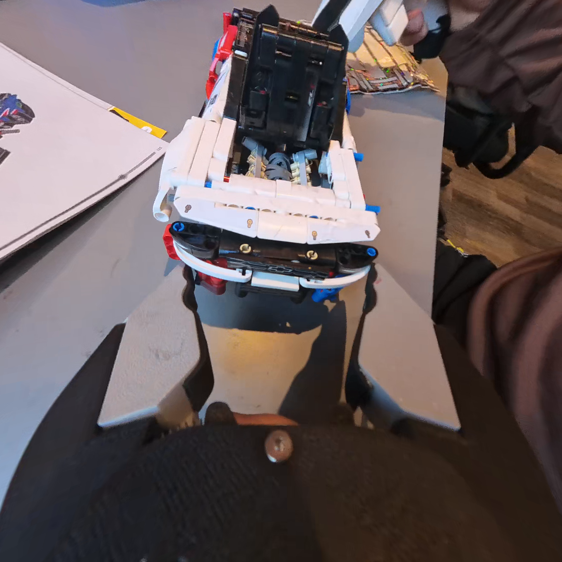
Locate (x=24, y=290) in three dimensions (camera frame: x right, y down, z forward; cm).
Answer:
(-15.3, 0.6, 14.1)

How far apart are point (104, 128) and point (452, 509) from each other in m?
0.291

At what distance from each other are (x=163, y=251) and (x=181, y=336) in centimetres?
10.9

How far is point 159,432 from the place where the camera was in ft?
0.199

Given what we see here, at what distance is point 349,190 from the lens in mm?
131

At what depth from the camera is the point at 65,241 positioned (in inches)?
6.18

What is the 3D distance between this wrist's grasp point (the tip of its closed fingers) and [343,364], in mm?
86

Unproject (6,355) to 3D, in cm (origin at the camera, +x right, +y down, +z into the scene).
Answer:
(-14.8, 4.0, 12.7)

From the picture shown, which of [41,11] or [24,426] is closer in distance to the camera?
[24,426]

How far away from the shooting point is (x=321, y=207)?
0.122m

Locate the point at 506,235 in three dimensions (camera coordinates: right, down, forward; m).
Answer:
(1.245, -0.253, 1.302)

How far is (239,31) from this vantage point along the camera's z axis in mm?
180

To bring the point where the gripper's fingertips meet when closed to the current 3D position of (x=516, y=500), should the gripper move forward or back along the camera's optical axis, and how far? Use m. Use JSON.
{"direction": "back", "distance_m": 0.107}

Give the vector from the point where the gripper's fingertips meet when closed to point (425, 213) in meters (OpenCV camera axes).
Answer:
(0.146, -0.053, 0.086)

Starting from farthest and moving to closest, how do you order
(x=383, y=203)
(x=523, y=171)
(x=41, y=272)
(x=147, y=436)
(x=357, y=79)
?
(x=523, y=171)
(x=357, y=79)
(x=383, y=203)
(x=41, y=272)
(x=147, y=436)

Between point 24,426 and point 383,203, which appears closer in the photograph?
point 24,426

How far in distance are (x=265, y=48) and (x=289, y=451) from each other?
0.525 feet

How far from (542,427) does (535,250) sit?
1659mm

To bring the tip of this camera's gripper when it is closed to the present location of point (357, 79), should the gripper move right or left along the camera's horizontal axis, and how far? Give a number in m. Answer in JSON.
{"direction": "right", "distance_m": 0.100}

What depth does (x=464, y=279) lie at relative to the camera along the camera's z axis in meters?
0.320

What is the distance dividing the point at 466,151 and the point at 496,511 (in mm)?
1079

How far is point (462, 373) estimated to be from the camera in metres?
0.069

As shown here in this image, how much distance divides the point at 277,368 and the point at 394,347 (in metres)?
0.093

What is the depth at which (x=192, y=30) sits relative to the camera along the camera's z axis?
28.2cm

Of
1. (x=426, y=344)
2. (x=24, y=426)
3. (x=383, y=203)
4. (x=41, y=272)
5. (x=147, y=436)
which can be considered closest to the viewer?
(x=147, y=436)

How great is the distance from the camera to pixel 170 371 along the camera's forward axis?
69mm

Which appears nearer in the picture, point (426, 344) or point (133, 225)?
point (426, 344)
